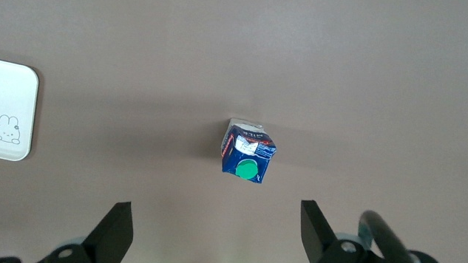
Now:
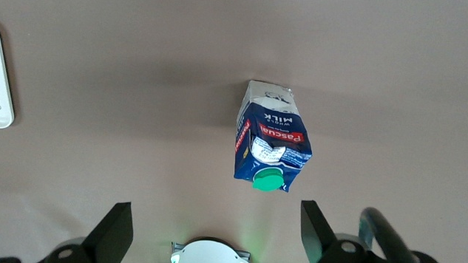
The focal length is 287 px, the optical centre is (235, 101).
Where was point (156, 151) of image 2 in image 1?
[150, 181]
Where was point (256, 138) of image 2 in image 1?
[238, 136]
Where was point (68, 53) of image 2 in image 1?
[90, 96]
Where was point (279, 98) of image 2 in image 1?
[253, 125]
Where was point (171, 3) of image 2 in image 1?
[176, 61]
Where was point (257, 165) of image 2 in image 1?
[239, 156]
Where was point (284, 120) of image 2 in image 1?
[257, 135]
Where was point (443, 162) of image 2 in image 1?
[382, 186]
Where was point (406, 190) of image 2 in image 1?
[359, 213]
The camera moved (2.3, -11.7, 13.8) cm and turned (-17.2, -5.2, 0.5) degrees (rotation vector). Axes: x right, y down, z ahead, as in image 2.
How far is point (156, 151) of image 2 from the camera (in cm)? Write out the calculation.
In image 1: (150, 181)
Lens distortion: small
With the camera's turn undone = (150, 181) rotated by (17.2, 5.2, -0.5) degrees = (181, 93)
Shift in y = 93 - 151 = -58 px
Pixels from centre = 93 - 101 = -8 px
Depth = (focal length * move down - pixels from centre * move ahead) / shift = (287 * (-11.7) - (-8) * 13.8) / (-58) = (-3357.9 - (-110.4)) / (-58) = -3247.5 / (-58) = 56.0 cm
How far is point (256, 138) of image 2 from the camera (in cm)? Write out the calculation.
In image 1: (238, 136)
Lens distortion: small
With the camera's turn undone = (238, 136) rotated by (17.2, 5.2, -0.5) degrees = (264, 49)
Shift in y = 49 - 138 = -89 px
Pixels from centre = 49 - 101 = -52 px
Depth = (focal length * move down - pixels from centre * move ahead) / shift = (287 * (-11.7) - (-52) * 13.8) / (-89) = (-3357.9 - (-717.6)) / (-89) = -2640.3 / (-89) = 29.7 cm
